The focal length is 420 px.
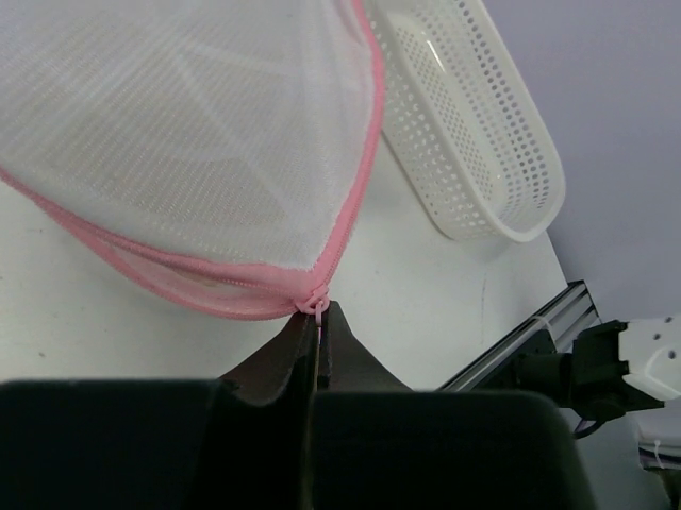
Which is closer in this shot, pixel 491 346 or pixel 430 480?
pixel 430 480

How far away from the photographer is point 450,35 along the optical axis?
1.898 feet

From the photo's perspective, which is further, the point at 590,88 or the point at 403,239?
the point at 590,88

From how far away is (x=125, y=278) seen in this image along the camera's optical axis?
280 millimetres

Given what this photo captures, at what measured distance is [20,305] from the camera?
24.4 centimetres

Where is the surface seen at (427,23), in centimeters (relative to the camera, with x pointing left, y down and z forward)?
(-12.4, -33.0, 58.2)

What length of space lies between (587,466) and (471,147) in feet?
1.56

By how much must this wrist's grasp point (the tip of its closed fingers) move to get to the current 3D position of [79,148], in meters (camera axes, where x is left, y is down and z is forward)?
(0.093, -0.060, 0.008)

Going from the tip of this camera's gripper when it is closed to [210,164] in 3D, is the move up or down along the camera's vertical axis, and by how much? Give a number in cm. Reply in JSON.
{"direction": "up", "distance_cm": 5.5}

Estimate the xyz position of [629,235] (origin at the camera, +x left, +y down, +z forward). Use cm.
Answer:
(-45.4, -3.5, 64.3)

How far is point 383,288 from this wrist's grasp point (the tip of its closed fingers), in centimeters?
28.1

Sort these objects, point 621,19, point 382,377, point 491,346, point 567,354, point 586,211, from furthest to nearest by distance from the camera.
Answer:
point 586,211 → point 621,19 → point 491,346 → point 567,354 → point 382,377

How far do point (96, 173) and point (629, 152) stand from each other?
706mm

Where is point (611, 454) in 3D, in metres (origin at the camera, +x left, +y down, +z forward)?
(-0.409, 0.295, 0.618)

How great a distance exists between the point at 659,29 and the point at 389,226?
0.47 m

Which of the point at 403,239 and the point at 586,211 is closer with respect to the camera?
the point at 403,239

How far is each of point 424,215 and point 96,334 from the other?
0.36 m

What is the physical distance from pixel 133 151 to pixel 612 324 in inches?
18.02

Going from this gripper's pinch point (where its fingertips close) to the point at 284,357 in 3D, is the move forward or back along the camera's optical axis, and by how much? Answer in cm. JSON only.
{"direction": "back", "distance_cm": 5.8}

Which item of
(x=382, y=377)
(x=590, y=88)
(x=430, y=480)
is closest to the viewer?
(x=430, y=480)

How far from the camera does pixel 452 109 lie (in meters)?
0.59

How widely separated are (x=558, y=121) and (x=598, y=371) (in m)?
0.44

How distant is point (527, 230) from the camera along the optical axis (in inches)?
18.50

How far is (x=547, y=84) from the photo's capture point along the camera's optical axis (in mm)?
670

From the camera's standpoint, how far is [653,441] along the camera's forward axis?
2.192 feet

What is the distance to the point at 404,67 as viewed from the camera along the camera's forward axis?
40.9 cm

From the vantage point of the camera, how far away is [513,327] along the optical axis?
1.810 feet
